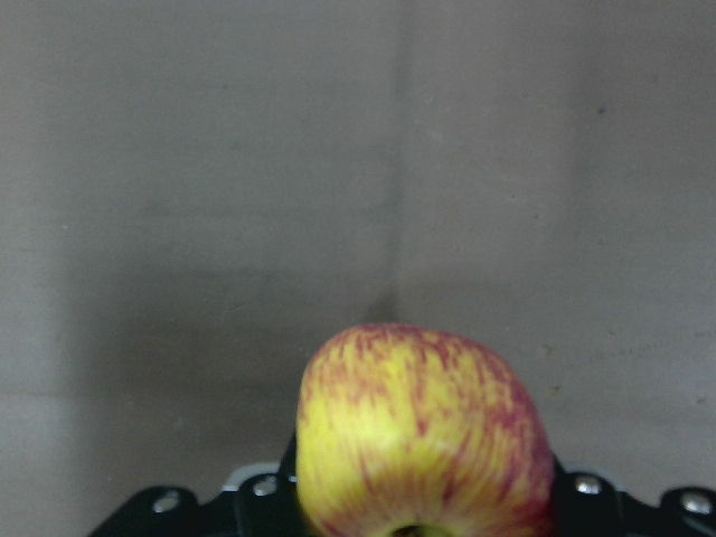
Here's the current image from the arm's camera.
nearest to cam (point (314, 488)|point (689, 257)) = point (314, 488)
point (349, 65) vs point (364, 506) closest = point (364, 506)
range to point (201, 88) = 16 cm
sensor-to-point (52, 71) distance = 16 cm
dist point (314, 488) to point (364, 506) = 1 cm
